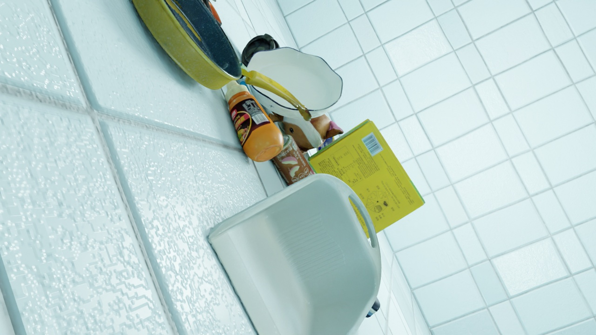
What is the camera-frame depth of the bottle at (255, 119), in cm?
69.9
